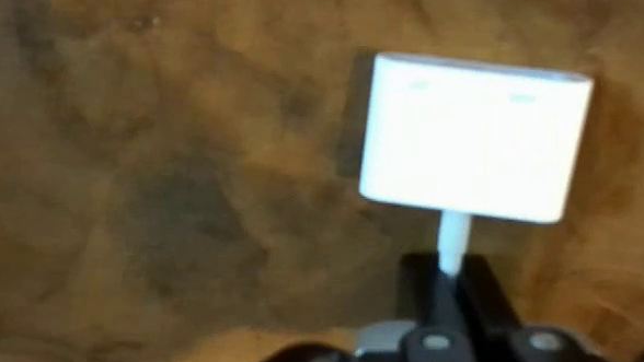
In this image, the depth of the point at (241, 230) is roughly 17 centimetres.
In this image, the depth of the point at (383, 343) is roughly 15 centimetres.
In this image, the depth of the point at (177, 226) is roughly 17 centimetres.
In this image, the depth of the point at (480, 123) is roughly 14 centimetres.
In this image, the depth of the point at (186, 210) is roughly 17 centimetres.
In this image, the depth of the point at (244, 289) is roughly 18 centimetres.
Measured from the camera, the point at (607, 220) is 16 centimetres away.
